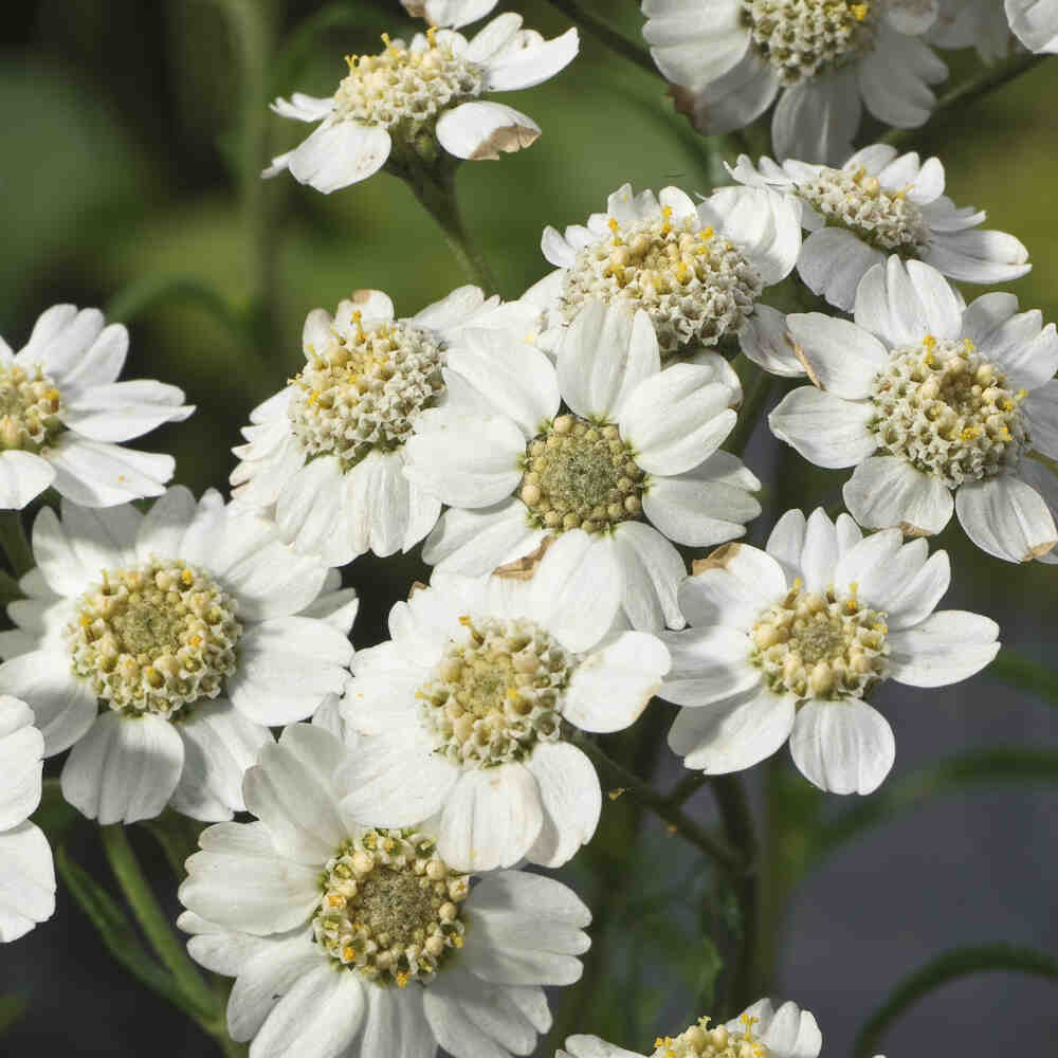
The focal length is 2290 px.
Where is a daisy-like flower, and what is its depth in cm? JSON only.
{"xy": [583, 457], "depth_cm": 9.3}
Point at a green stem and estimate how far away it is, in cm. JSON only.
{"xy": [154, 918], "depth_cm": 10.1}
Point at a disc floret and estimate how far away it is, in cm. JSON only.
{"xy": [669, 278], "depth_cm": 9.5}
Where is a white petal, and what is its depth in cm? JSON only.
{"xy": [124, 768], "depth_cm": 9.5}
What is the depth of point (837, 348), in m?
0.098
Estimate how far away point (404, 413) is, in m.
0.098
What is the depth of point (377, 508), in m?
0.095
